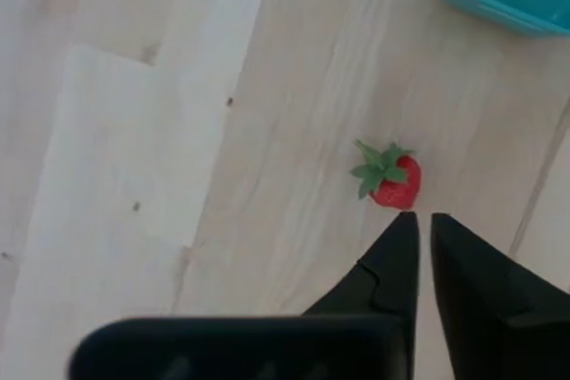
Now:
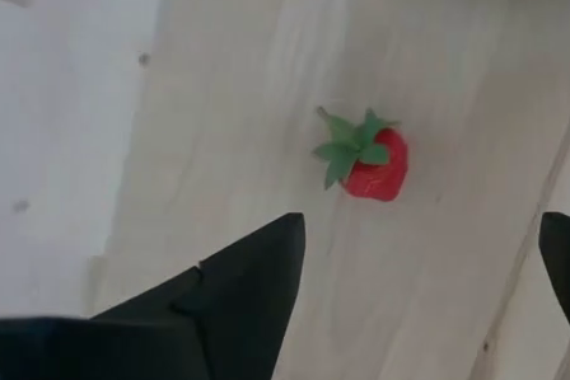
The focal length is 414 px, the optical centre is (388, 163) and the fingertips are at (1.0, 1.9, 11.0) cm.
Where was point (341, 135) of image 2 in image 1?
[372, 160]
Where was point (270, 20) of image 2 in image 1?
[321, 75]
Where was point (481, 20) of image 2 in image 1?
[477, 77]
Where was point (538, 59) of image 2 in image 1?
[521, 105]
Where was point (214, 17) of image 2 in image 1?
[281, 72]
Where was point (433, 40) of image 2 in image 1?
[441, 90]
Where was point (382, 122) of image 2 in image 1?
[402, 151]
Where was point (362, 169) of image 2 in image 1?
[387, 185]
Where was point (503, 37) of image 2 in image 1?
[494, 89]
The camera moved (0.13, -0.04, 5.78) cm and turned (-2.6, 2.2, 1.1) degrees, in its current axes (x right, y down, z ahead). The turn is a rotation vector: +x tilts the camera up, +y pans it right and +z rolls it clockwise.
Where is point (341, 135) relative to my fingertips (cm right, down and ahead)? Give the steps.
Match in image 1: (372, 160)
Lens distortion: small
Without the rotation = (372, 160) rotated by (2.6, -2.2, -1.1) degrees = (356, 142)
Shift in x = 356 - 341 = 15 px
Pixels from centre = 356 - 388 = -32 px
Depth = (focal length · move right - pixels from centre · move ahead) / shift = (414 · 0.13 - (-32) · 5.78) / 15 = (53.82 - (-184.96)) / 15 = 238.78 / 15 = 15.9 cm
Right of the camera = (x - centre x) · depth / focal length = (341 - 388) · 15.9 / 414 = -1.8 cm
Down from the camera = (y - centre y) · depth / focal length = (135 - 163) · 15.9 / 414 = -1.1 cm
Offset = (right, down, depth) - fingertips = (-1.8, -1.1, 15.9) - (1.0, 1.9, 11.0) = (-2.8, -3.0, 4.9) cm
Would closing now pinch that exact spot? no
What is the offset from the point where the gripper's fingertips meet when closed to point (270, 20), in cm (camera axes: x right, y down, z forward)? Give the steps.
Match in image 1: (321, 75)
Lens distortion: small
Without the rotation = (321, 75) rotated by (2.6, -2.2, -1.1) degrees = (302, 56)
Shift in y = 56 - 20 = 36 px
Pixels from centre = 56 - 163 = -107 px
Depth = (focal length · move down - pixels from centre · move ahead) / shift = (414 · (-0.04) - (-107) · 5.78) / 36 = (-16.56 - (-618.46)) / 36 = 601.9 / 36 = 16.7 cm
Right of the camera = (x - centre x) · depth / focal length = (270 - 388) · 16.7 / 414 = -4.8 cm
Down from the camera = (y - centre y) · depth / focal length = (20 - 163) · 16.7 / 414 = -5.8 cm
Offset = (right, down, depth) - fingertips = (-4.8, -5.8, 16.7) - (1.0, 1.9, 11.0) = (-5.8, -7.7, 5.7) cm
Would closing now pinch that exact spot? no
